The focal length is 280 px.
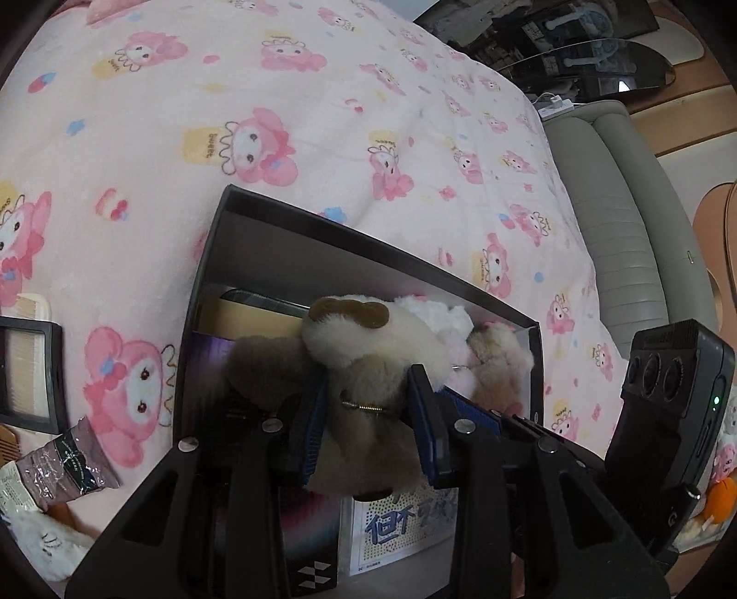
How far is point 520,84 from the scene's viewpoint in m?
1.200

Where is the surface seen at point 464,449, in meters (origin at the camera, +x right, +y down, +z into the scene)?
(0.028, 0.042, 0.068)

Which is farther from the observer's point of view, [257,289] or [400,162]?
[400,162]

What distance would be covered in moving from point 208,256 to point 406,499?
223 millimetres

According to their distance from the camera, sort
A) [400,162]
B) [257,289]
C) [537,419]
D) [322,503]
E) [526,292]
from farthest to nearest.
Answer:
[526,292], [400,162], [537,419], [257,289], [322,503]

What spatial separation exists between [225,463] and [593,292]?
2.563 ft

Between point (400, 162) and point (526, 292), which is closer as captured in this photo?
point (400, 162)

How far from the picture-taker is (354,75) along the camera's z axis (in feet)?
0.952

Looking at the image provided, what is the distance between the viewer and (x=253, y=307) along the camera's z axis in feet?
0.577

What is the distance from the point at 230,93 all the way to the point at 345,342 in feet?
0.794

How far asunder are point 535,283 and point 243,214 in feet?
1.375

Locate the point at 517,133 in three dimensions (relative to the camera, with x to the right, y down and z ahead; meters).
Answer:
(0.395, -0.435, 0.566)

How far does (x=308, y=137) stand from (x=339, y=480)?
0.262 metres

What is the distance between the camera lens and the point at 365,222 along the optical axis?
0.830ft

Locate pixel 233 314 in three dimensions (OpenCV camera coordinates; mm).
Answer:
(-84, 9, 166)

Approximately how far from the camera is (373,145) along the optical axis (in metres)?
0.275

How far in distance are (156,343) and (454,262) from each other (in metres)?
0.284

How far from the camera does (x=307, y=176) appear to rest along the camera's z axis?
21.9 cm

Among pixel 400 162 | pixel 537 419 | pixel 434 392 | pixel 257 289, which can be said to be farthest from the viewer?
pixel 400 162

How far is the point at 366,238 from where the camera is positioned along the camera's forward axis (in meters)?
0.134

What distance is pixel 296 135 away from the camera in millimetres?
219

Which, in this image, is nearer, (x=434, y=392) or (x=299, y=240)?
(x=434, y=392)

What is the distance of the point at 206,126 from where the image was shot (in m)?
0.166
